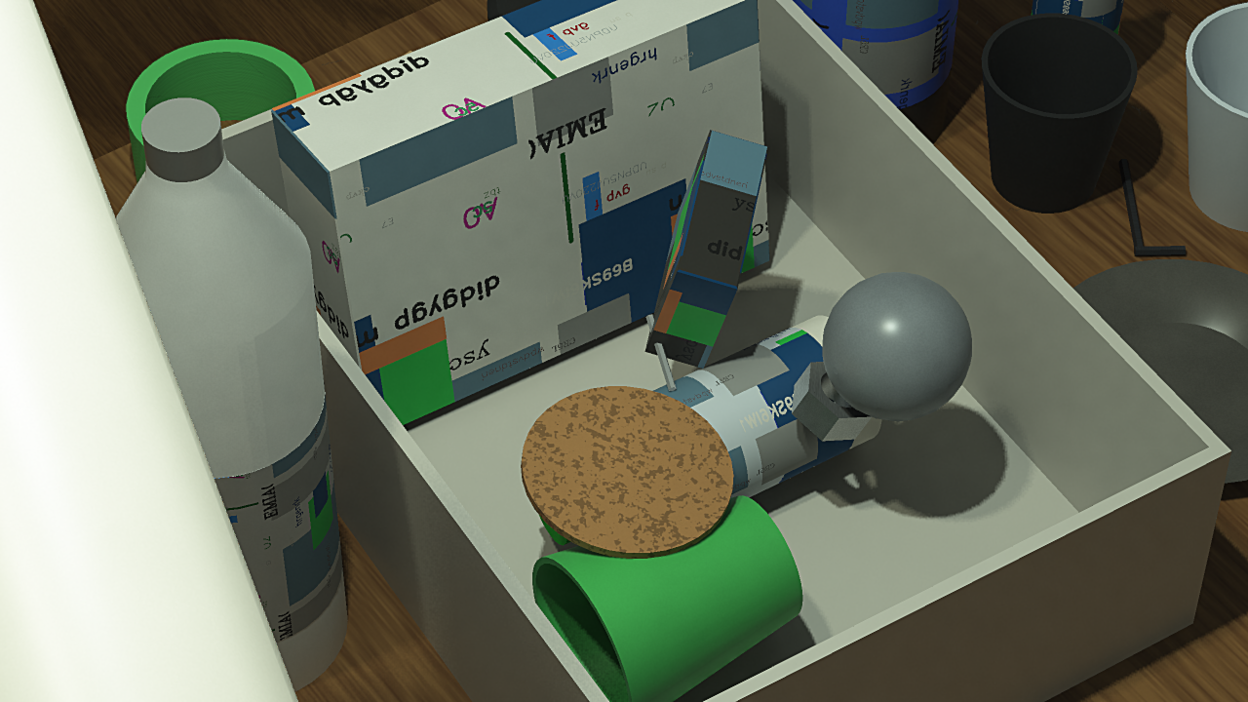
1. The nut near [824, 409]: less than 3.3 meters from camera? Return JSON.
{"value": true}
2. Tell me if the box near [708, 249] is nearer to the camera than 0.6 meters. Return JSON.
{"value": false}
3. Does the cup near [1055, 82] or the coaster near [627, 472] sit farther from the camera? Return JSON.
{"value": "cup"}
